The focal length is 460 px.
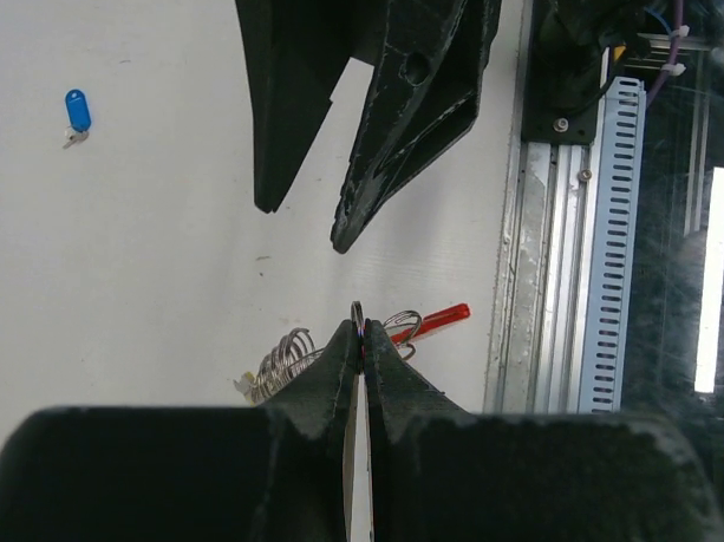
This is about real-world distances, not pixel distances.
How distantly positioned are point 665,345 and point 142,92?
0.59m

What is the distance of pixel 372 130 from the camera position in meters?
0.15

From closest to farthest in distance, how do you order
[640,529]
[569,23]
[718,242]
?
[640,529] → [569,23] → [718,242]

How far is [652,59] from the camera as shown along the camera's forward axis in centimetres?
45.4

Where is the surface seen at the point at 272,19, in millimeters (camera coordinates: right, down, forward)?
(-29, -81, 149)

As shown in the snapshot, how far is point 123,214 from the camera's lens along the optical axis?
48.5 cm

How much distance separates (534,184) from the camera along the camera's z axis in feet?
1.49

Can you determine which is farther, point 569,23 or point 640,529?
point 569,23

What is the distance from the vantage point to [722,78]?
17.57 inches

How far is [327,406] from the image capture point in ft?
0.26

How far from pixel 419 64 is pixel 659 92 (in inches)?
17.10

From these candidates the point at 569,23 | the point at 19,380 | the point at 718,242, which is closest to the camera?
the point at 569,23

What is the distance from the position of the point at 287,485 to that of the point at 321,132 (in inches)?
18.32

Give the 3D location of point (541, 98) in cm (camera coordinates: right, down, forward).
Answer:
(17.7, -17.0, 45.2)

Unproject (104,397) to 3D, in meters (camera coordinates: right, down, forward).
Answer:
(-0.265, 0.130, 0.473)

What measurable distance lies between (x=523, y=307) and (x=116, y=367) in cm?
41.6

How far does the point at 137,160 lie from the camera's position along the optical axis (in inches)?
19.21

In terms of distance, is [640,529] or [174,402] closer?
[640,529]

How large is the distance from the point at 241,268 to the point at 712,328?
1.506 feet

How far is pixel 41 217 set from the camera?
1.616ft

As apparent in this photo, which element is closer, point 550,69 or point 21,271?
point 550,69

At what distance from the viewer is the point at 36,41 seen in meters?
0.51

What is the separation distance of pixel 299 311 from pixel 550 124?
12.15 inches
